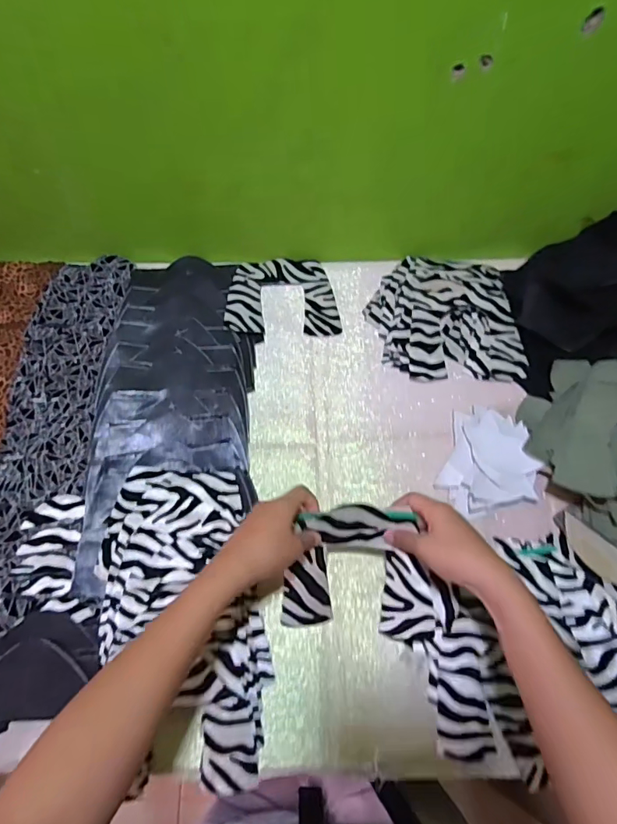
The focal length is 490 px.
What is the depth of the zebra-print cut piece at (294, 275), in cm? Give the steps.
Edge pixels: (224, 315), (340, 315)
Physical size ≈ 15.9 cm
Size in the image = 340 − 224 = 116 px
Depth = focal length × physical size / size in the image = 490 × 15.9 / 116 = 67.2 cm
